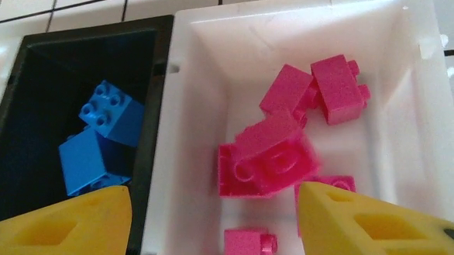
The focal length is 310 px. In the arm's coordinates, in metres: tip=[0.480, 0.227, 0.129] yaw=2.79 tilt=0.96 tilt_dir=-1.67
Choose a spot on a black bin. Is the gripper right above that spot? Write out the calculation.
Black bin: pixel (75, 36)
Spot straight below the gripper: (274, 216)
Error right in the image ≈ -0.102 m
Error up in the image ≈ 0.106 m
Image right, in the arm's axes = (cos(yaw), sin(yaw)) = (cos(2.79), sin(2.79)) = (-0.939, 0.344)
Image up, in the arm's axes = (-sin(yaw), cos(yaw)) = (-0.344, -0.939)
Move = error right * image right + error up * image up = -0.102 * (-0.939, 0.344) + 0.106 * (-0.344, -0.939) = (0.059, -0.135) m
New position = tip + move = (0.480, 0.227) + (0.059, -0.135) = (0.539, 0.092) m
Distance to move = sqrt(0.059^2 + (-0.135)^2) = 0.147 m
Lined up (within 0.02 m)? 0.147 >= 0.02, so no
